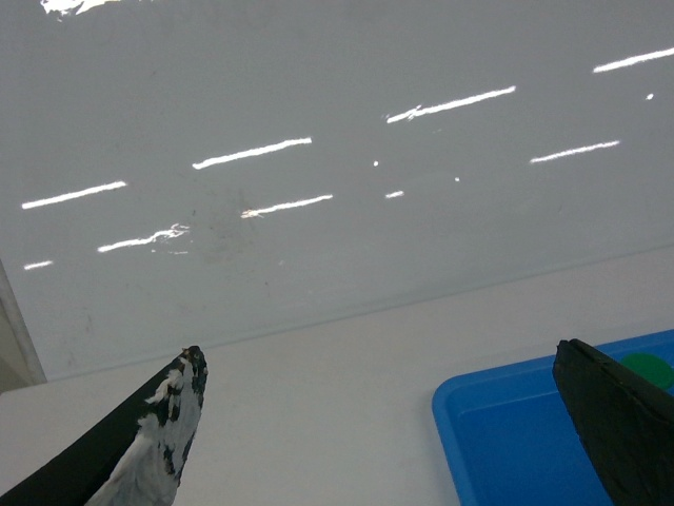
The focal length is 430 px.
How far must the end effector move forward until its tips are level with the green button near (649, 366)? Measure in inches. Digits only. 7.2
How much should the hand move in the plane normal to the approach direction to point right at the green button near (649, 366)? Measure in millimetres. 246 right and 185 down
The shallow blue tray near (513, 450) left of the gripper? No
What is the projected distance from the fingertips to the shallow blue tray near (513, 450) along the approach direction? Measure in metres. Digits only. 0.170
